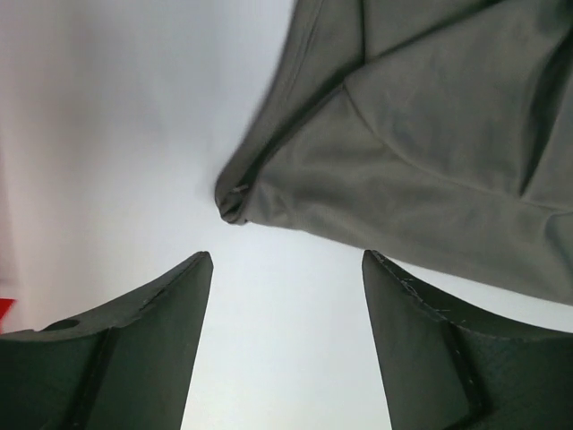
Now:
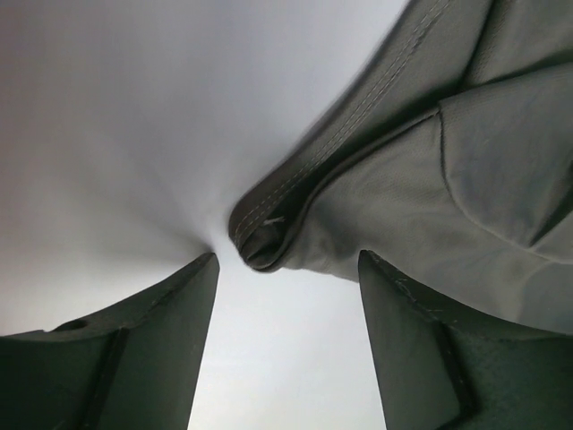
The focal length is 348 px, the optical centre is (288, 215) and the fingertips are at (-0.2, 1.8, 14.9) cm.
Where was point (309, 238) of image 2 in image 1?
[265, 199]
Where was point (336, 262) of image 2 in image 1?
[298, 216]
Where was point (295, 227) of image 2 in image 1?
[250, 191]
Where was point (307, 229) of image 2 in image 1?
[259, 192]
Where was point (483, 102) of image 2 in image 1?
[382, 70]
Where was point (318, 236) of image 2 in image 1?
[273, 196]
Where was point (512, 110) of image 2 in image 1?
[417, 70]
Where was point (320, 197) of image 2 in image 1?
[266, 168]
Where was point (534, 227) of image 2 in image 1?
[517, 177]
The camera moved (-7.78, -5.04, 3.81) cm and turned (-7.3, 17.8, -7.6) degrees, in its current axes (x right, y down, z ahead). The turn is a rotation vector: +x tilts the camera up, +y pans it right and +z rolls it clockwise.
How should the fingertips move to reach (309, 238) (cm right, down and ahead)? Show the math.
In image 1: (265, 199)
Lens distortion: small
With the camera's turn undone = (265, 199) rotated by (7.3, -17.8, 7.6) degrees = (155, 140)
Parallax in x = 155 - 309 = -154 px
Pixels from centre = 155 - 288 = -133 px
Depth = (focal length · move right - pixels from centre · move ahead) / parallax = (348 · (-7.78) - (-133) · 3.81) / (-154) = (-2707.44 - (-506.73)) / (-154) = -2200.71 / (-154) = 14.3 cm
Right of the camera = (x - centre x) · depth / focal length = (309 - 288) · 14.3 / 348 = 0.9 cm
Down from the camera = (y - centre y) · depth / focal length = (238 - 215) · 14.3 / 348 = 0.9 cm
From the fingertips = (right, down, depth) - fingertips = (0.9, 0.9, 14.3) - (-0.2, 1.8, 14.9) = (1.1, -0.9, -0.6) cm
Between the fingers? yes
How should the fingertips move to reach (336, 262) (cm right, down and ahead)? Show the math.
In image 1: (298, 216)
Lens distortion: small
With the camera's turn undone = (298, 216) rotated by (7.3, -17.8, 7.6) degrees = (190, 164)
Parallax in x = 190 - 336 = -146 px
Pixels from centre = 190 - 288 = -98 px
Depth = (focal length · move right - pixels from centre · move ahead) / parallax = (348 · (-7.78) - (-98) · 3.81) / (-146) = (-2707.44 - (-373.38)) / (-146) = -2334.06 / (-146) = 16.0 cm
Right of the camera = (x - centre x) · depth / focal length = (336 - 288) · 16.0 / 348 = 2.2 cm
Down from the camera = (y - centre y) · depth / focal length = (262 - 215) · 16.0 / 348 = 2.2 cm
From the fingertips = (right, down, depth) - fingertips = (2.2, 2.2, 16.0) - (-0.2, 1.8, 14.9) = (2.4, 0.4, 1.1) cm
Between the fingers? maybe
